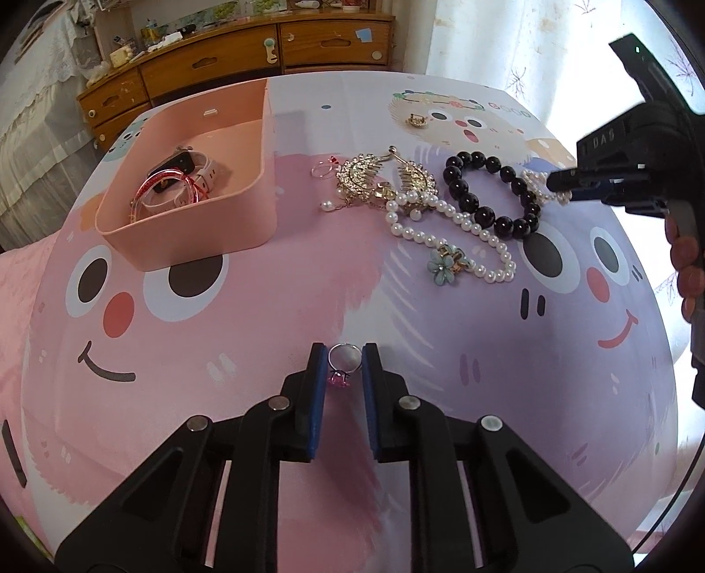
<question>How far back from the lens is the gold brooch located at (416,120)?</question>
<answer>Around 24.4 centimetres</answer>
<question>Range to the spot at (362,493)?</question>
<answer>Around 9.9 centimetres</answer>
<question>The flower charm located at (445,262) vs the pink stone located at (339,379), which is nearer the lens?</question>
<answer>The pink stone</answer>
<question>How far does the camera sit from the spot at (501,105)?</question>
<answer>Around 30.9 centimetres</answer>
<question>Find the distance between the spot at (415,201) and the camera.</question>
<answer>Around 16.8 centimetres</answer>
<question>Work out which of the spot at (516,128) and the pink box located at (132,228) is closer to the camera.</question>
<answer>The pink box located at (132,228)</answer>
